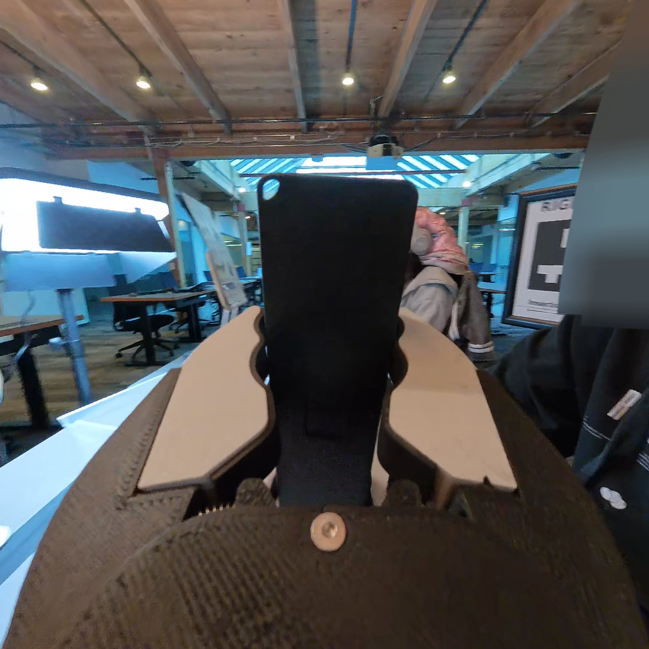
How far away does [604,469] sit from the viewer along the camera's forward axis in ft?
0.921

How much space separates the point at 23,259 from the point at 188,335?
4.187 m

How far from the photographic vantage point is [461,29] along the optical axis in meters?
3.147

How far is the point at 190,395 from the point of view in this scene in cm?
8.1

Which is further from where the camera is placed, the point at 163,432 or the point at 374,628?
the point at 163,432

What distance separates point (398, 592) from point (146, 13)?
161.93 inches

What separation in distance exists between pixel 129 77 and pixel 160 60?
2.130 ft

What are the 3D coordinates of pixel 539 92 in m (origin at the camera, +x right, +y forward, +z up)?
(2.985, 4.102, 3.223)

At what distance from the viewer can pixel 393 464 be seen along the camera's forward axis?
0.236 feet

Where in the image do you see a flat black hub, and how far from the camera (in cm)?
(336, 283), 9.3 cm

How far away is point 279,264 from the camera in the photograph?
92 mm

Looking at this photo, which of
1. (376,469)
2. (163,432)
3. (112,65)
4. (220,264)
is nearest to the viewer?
(163,432)

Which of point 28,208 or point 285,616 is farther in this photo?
point 28,208

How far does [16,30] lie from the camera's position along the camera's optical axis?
2.742m

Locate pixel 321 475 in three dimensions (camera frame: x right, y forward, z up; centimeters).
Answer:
(-0.1, 12.4, -6.5)

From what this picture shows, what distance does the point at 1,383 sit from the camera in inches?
15.02

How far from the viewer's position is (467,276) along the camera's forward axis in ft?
3.330
